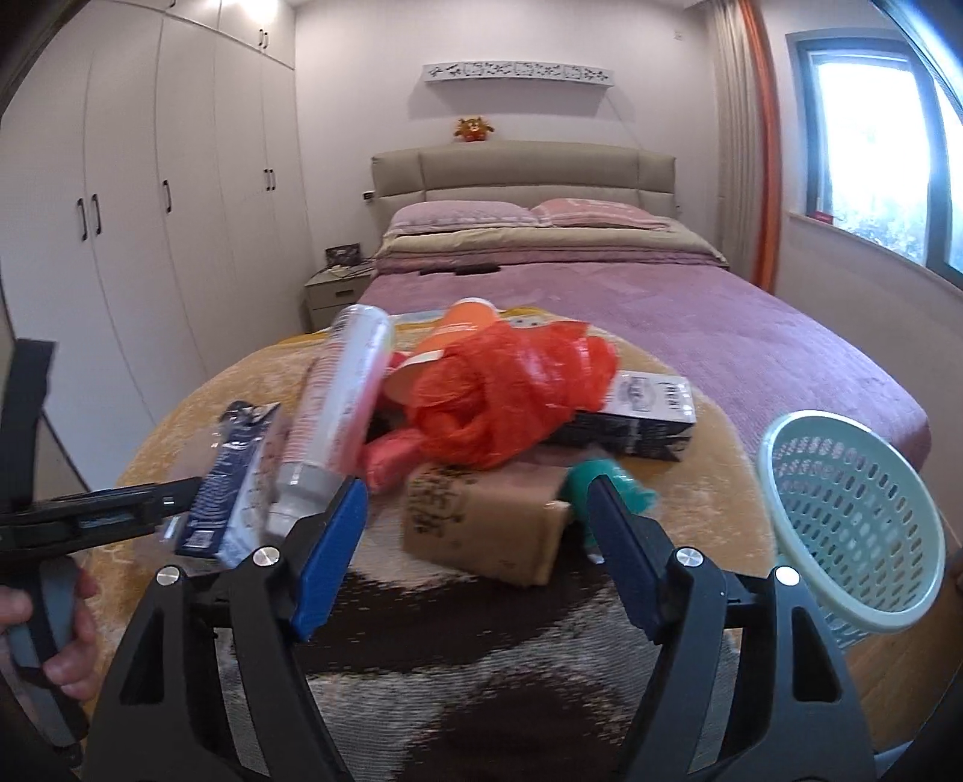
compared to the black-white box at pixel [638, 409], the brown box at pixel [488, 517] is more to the left in this shot.
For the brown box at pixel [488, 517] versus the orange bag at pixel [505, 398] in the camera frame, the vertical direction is down.
